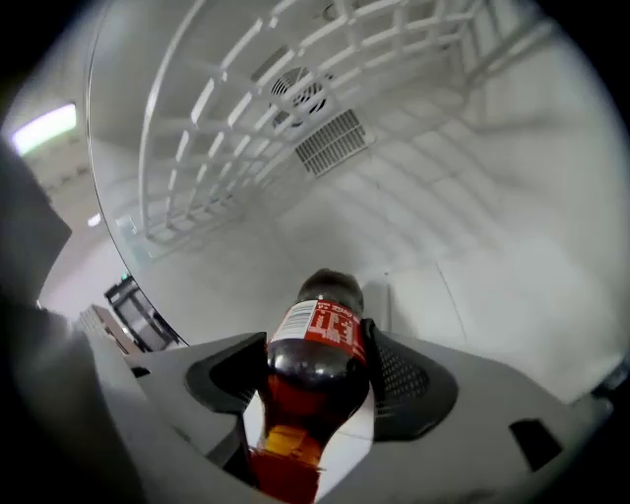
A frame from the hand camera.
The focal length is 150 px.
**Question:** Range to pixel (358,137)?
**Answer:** Roughly 5.9 inches.

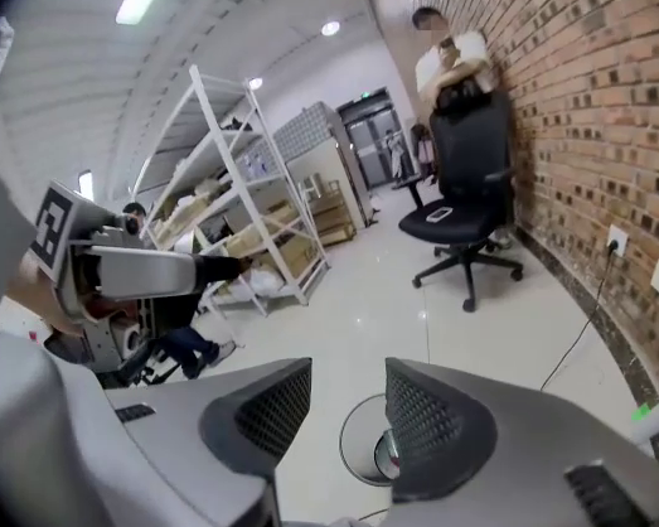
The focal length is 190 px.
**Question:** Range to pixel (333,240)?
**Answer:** Roughly 99.6 inches.

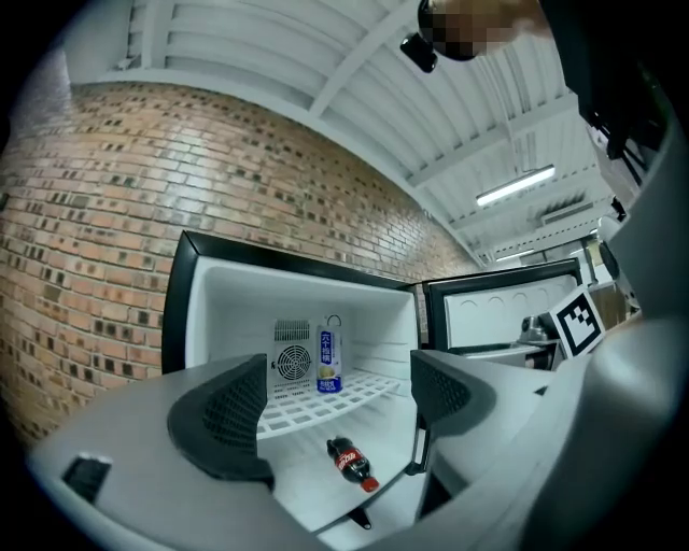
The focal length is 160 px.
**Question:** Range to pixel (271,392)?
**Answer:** Roughly 10.7 inches.

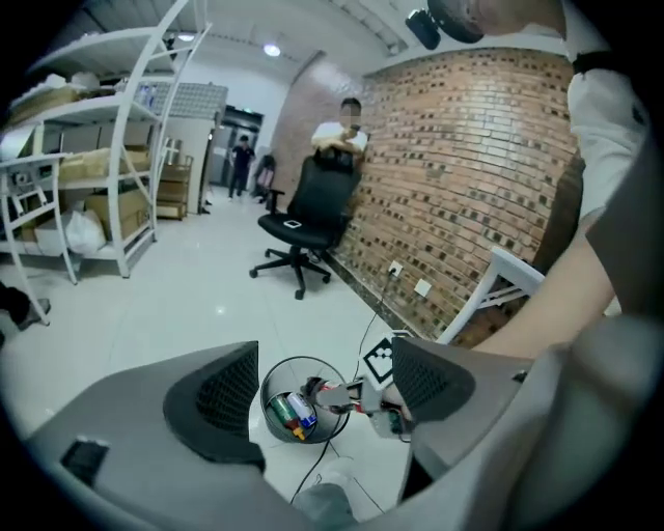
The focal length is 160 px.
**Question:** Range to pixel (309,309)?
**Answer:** Roughly 40.2 inches.

